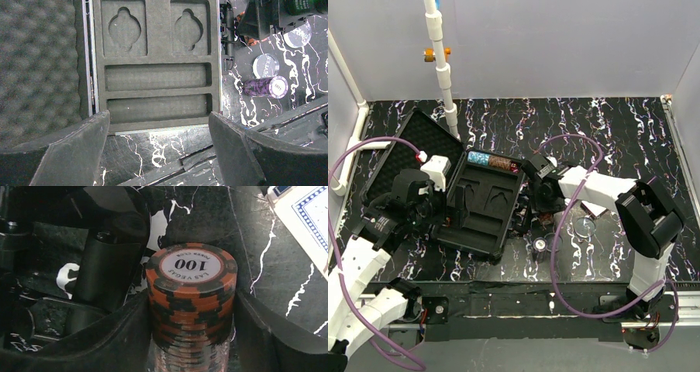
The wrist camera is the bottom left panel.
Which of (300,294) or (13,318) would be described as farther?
(300,294)

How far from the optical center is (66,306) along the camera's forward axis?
0.439ft

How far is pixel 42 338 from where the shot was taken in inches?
5.64

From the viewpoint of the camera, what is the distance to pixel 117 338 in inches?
3.36

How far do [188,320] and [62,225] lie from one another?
60 millimetres

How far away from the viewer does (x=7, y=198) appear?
0.09 metres

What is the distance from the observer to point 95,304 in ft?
0.45

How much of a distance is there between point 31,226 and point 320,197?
10.6 centimetres

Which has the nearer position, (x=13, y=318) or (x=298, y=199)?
(x=298, y=199)

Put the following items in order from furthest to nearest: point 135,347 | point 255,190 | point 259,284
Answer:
point 259,284 > point 255,190 > point 135,347

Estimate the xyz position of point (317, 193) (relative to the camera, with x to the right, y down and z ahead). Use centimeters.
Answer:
(6.0, -3.3, 10.0)

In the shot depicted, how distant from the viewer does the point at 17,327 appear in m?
0.13

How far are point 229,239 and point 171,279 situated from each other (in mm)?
40

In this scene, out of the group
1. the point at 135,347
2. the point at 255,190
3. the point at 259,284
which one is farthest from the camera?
the point at 259,284

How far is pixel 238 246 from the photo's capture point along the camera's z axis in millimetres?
137

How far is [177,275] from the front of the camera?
11.7cm

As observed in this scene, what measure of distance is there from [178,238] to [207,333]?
0.05 m

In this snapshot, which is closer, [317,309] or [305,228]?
[305,228]

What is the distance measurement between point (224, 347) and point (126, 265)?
0.06 m

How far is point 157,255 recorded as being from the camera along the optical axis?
13.0 cm

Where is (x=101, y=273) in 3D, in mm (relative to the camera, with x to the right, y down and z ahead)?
(-27, -3, 128)

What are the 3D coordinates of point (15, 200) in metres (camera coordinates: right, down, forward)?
(-0.044, -0.024, 0.087)
